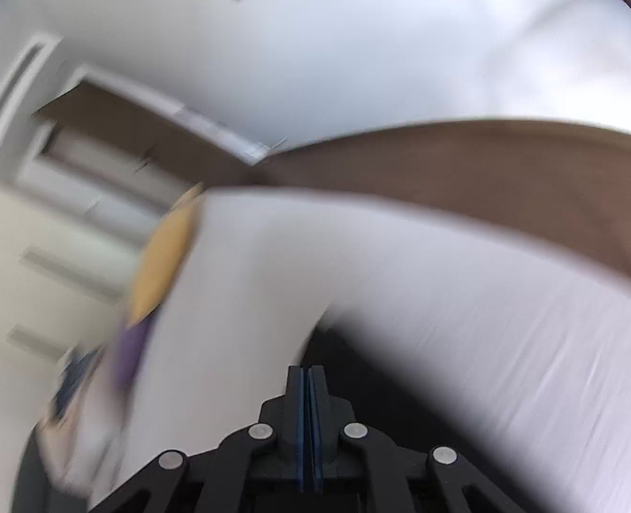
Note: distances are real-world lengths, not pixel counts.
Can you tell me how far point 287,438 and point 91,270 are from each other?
3276 millimetres

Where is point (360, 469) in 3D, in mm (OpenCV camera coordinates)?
(13, 56, 62)

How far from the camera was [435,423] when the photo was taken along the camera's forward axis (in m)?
0.13

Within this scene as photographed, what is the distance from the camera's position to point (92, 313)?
7.869ft

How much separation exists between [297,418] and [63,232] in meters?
3.38

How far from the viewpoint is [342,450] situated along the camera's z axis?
71 mm

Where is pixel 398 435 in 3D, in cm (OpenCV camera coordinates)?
(4.8, 9.6, 13.4)

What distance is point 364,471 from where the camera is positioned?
61 millimetres

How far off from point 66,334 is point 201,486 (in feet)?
11.43

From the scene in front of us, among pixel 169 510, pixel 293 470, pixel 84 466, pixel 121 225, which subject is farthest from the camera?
pixel 121 225

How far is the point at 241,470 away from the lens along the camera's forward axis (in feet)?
0.18

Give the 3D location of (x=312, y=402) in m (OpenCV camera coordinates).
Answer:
(-0.001, 0.049, 0.091)

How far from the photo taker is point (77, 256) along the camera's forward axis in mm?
2312

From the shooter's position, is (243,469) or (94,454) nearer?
(243,469)

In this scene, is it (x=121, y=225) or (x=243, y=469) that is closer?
(x=243, y=469)

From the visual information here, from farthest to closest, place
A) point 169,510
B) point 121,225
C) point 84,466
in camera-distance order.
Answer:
point 121,225
point 84,466
point 169,510

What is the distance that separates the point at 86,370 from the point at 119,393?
0.28 m

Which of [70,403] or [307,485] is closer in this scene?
[307,485]

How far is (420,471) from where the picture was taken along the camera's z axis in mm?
59

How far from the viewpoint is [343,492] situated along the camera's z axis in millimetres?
60

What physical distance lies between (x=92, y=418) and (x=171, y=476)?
123.4cm

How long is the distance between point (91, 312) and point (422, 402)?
3328 millimetres

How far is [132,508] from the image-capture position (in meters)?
0.04
